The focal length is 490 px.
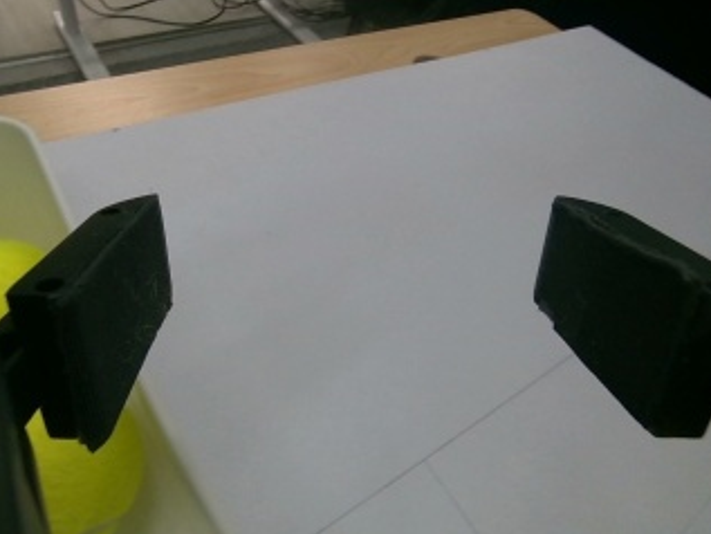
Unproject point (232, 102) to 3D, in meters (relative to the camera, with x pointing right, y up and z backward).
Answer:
(-0.111, 0.149, -0.432)

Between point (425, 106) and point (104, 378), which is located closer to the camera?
point (104, 378)

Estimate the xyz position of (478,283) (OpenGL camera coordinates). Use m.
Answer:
(0.079, -0.011, -0.319)

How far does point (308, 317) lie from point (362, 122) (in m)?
0.20

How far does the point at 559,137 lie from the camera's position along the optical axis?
455 mm

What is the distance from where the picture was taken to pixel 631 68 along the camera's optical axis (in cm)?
58.7

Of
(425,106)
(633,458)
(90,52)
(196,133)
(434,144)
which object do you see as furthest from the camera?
(90,52)

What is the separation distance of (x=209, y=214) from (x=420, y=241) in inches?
5.58

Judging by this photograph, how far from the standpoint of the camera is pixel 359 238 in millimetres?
324

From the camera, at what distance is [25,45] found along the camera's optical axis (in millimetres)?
1547

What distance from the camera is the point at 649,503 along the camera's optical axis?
249 millimetres

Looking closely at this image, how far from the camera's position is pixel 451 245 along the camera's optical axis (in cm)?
33.7

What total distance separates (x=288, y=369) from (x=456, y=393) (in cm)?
9.1

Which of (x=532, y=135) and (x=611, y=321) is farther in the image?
(x=532, y=135)

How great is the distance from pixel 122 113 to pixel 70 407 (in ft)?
1.27

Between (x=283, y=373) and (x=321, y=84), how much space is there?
11.41 inches

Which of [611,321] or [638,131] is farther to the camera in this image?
[638,131]

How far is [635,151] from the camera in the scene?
46.6cm

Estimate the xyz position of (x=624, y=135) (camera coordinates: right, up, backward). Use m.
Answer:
(0.257, 0.126, -0.481)

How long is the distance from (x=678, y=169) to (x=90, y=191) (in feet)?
1.61

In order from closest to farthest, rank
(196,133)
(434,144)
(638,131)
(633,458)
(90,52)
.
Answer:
(633,458) < (196,133) < (434,144) < (638,131) < (90,52)

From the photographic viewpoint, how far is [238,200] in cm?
32.5

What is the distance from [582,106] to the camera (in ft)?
1.65
